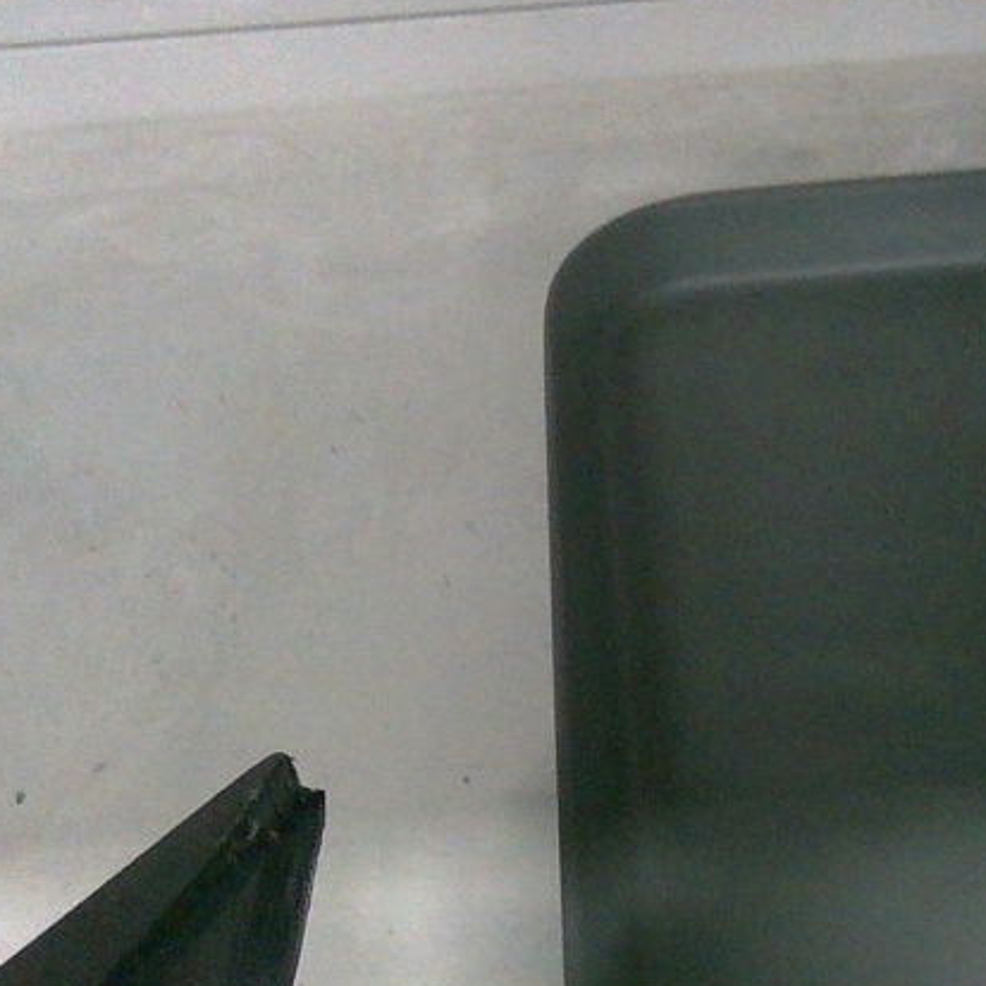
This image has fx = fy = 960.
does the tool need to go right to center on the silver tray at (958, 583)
Yep.

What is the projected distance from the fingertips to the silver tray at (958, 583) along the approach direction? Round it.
Around 5 centimeters forward.

